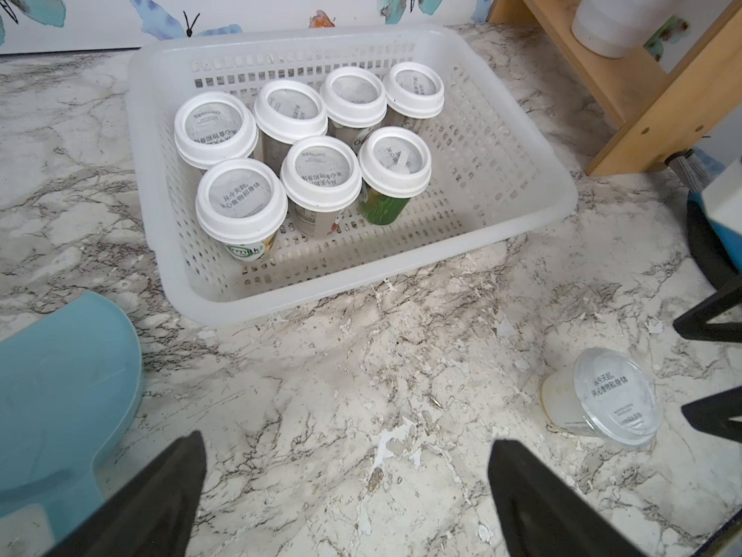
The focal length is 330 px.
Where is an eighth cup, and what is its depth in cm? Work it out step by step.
Pixel: (606, 399)
Opposite edges: (592, 436), (615, 351)
Span in pixels = √((615 - 592)² + (436 - 351)²) = 88 px
True span ≈ 7.2 cm
Depth = focal length · true span / span in pixels = 330 · 7.2 / 88 = 27.0 cm
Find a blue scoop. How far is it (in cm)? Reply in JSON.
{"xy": [21, 399], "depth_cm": 25.1}
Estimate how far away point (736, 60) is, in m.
0.366
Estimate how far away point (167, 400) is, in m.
0.269
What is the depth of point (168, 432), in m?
0.259
